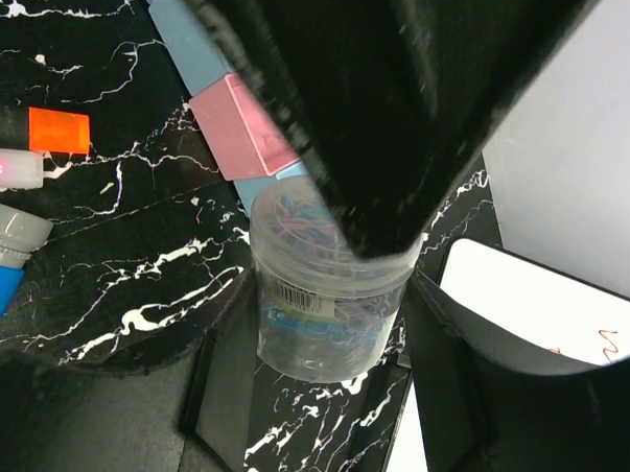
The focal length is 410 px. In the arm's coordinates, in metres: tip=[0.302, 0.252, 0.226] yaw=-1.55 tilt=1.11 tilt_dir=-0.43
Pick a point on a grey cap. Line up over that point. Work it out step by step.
Grey cap: at (24, 232)
Going straight down, the gripper lands at: (333, 279)
Gap right in the image ≈ -0.081 m
Gap up in the image ≈ 0.023 m
Image right, in the arm's axes = (cos(yaw), sin(yaw)) = (cos(-1.55), sin(-1.55)) = (0.021, -1.000)
Image up, in the arm's axes = (-sin(yaw), cos(yaw)) = (1.000, 0.021)
Move = gap right * image right + gap up * image up = -0.081 * (0.021, -1.000) + 0.023 * (1.000, 0.021) = (0.021, 0.081) m
Goal = tip + move = (0.302, 0.252) + (0.021, 0.081) = (0.323, 0.333) m
Distance to move = sqrt(0.021^2 + 0.081^2) = 0.084 m
Lined up already (within 0.02 m)? 0.084 >= 0.02, so no
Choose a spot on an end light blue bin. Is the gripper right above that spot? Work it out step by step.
End light blue bin: at (203, 65)
Going straight down, the gripper lands at: (333, 279)
Gap right in the image ≈ 0.017 m, after correcting for the viewing angle (in raw pixels, the point is left of the landing spot)
Gap up in the image ≈ 0.145 m
Image right, in the arm's axes = (cos(yaw), sin(yaw)) = (cos(-1.55), sin(-1.55)) = (0.021, -1.000)
Image up, in the arm's axes = (-sin(yaw), cos(yaw)) = (1.000, 0.021)
Move = gap right * image right + gap up * image up = 0.017 * (0.021, -1.000) + 0.145 * (1.000, 0.021) = (0.145, -0.014) m
Goal = tip + move = (0.302, 0.252) + (0.145, -0.014) = (0.447, 0.238) m
Distance to move = sqrt(0.145^2 + (-0.014)^2) = 0.146 m
Lined up (within 0.02 m)? 0.146 >= 0.02, so no
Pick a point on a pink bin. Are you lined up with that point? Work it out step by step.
Pink bin: at (249, 148)
Going straight down, the gripper lands at: (333, 279)
Gap right in the image ≈ 0.046 m, after correcting for the viewing angle (in raw pixels, the point is left of the landing spot)
Gap up in the image ≈ 0.084 m
Image right, in the arm's axes = (cos(yaw), sin(yaw)) = (cos(-1.55), sin(-1.55)) = (0.021, -1.000)
Image up, in the arm's axes = (-sin(yaw), cos(yaw)) = (1.000, 0.021)
Move = gap right * image right + gap up * image up = 0.046 * (0.021, -1.000) + 0.084 * (1.000, 0.021) = (0.085, -0.044) m
Goal = tip + move = (0.302, 0.252) + (0.085, -0.044) = (0.387, 0.208) m
Distance to move = sqrt(0.085^2 + (-0.044)^2) = 0.096 m
Lined up (within 0.02 m)? 0.096 >= 0.02, so no
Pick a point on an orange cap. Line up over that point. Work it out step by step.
Orange cap: at (56, 132)
Going straight down, the gripper lands at: (333, 279)
Gap right in the image ≈ -0.065 m
Gap up in the image ≈ 0.087 m
Image right, in the arm's axes = (cos(yaw), sin(yaw)) = (cos(-1.55), sin(-1.55)) = (0.021, -1.000)
Image up, in the arm's axes = (-sin(yaw), cos(yaw)) = (1.000, 0.021)
Move = gap right * image right + gap up * image up = -0.065 * (0.021, -1.000) + 0.087 * (1.000, 0.021) = (0.086, 0.067) m
Goal = tip + move = (0.302, 0.252) + (0.086, 0.067) = (0.388, 0.319) m
Distance to move = sqrt(0.086^2 + 0.067^2) = 0.109 m
Lined up already (within 0.02 m)? 0.109 >= 0.02, so no
